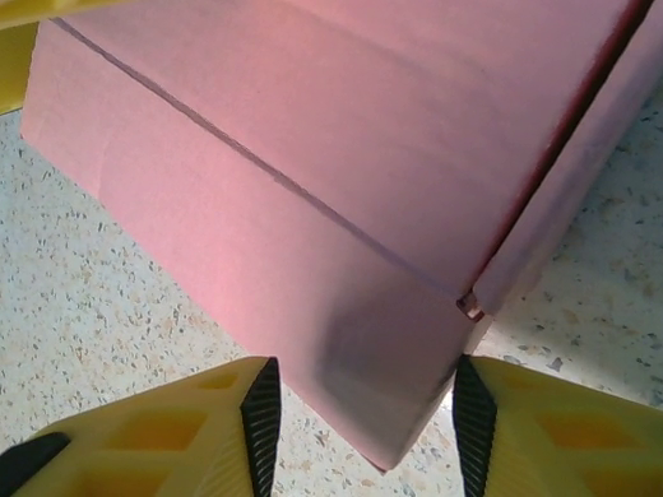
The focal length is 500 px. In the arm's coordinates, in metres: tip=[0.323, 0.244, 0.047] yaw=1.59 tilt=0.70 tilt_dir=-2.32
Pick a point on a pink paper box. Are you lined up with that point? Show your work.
Pink paper box: at (352, 140)
Spot straight below the gripper: (367, 380)
Gap right in the image ≈ 0.000 m
Gap up in the image ≈ 0.045 m
Image right, in the arm's axes = (cos(yaw), sin(yaw)) = (cos(1.59), sin(1.59)) = (-0.019, 1.000)
Image up, in the arm's axes = (-sin(yaw), cos(yaw)) = (-1.000, -0.019)
Move = gap right · image right + gap up · image up = 0.000 · (-0.019, 1.000) + 0.045 · (-1.000, -0.019) = (-0.045, -0.001) m
Target = tip + move = (0.323, 0.244) + (-0.045, -0.001) = (0.278, 0.243) m
Length of the move = √((-0.045)² + (-0.001)²) = 0.045 m
Lined up (within 0.02 m)? 0.045 ≥ 0.02, so no
